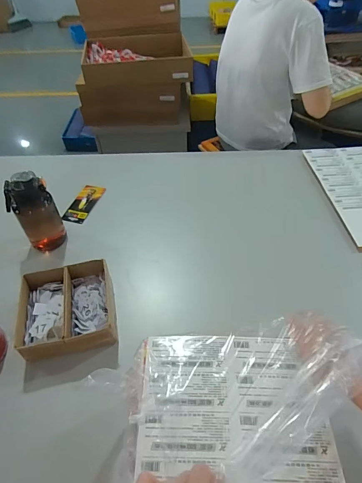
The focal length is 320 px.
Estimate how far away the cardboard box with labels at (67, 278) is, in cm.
68.0
